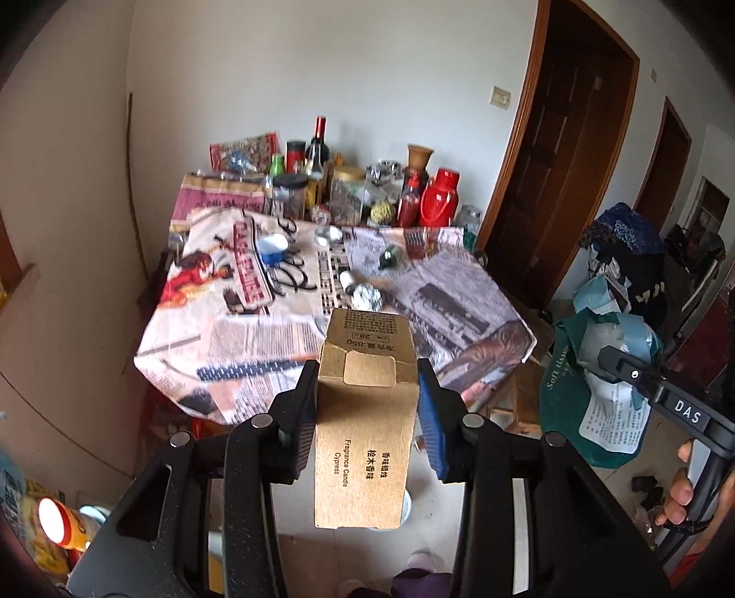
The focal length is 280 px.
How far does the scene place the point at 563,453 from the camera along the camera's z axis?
2.12 inches

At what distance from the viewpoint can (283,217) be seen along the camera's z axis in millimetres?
658

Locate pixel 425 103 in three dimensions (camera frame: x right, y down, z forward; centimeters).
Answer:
(20.6, -69.1, 83.0)

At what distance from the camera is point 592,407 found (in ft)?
0.444

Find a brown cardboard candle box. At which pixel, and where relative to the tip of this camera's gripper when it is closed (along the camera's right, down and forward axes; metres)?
[365, 414], offset (-0.001, 0.012, -0.026)

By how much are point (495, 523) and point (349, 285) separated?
505 mm

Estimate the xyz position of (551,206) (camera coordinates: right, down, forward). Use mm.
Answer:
(1239, -607, 1557)

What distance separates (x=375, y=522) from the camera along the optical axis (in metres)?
0.100

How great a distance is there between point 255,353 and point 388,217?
532mm

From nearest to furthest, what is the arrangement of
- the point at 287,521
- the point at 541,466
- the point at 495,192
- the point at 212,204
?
the point at 541,466
the point at 212,204
the point at 287,521
the point at 495,192

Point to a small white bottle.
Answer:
(347, 279)

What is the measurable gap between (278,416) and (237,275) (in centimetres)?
53.3

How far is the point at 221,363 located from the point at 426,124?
99.3cm

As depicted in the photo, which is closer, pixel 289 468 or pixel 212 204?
pixel 289 468

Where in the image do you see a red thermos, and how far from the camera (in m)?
[439, 198], 0.732 m

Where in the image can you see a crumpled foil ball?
[368,297]

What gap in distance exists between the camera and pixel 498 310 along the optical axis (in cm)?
57.8

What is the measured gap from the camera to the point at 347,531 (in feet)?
2.363

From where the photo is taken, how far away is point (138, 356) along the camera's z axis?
35.3 cm

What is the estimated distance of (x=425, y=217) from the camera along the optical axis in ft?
2.539

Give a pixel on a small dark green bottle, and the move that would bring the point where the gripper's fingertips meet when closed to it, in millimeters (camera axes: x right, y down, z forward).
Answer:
[391, 256], offset (50, -120, 477)

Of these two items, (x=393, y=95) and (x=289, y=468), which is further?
(x=393, y=95)

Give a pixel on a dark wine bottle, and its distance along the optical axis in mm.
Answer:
(318,147), 697 mm
